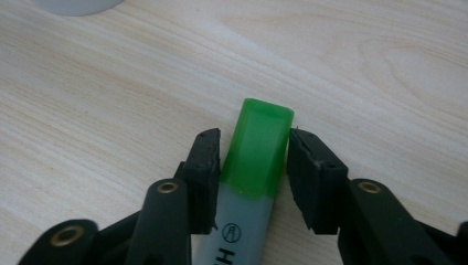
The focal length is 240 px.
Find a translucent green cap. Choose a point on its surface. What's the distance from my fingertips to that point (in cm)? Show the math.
Where the fingertips would meet: pixel (252, 146), depth ≈ 11.2 cm
Translucent green cap: pixel (252, 168), depth ≈ 8.9 cm
Ahead = object depth − fingertip depth = 8.9 − 11.2 = -2.3 cm
Right of the fingertips ≈ -0.2 cm
Down from the fingertips ≈ 0.7 cm
Total distance = √(ahead² + right² + down²) = √((-2.3)² + (-0.2)² + 0.7²) = 2.4 cm
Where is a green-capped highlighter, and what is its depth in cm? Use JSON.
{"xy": [231, 245], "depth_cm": 8.2}
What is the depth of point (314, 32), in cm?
13.2
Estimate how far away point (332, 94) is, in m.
0.122
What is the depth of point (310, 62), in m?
0.127
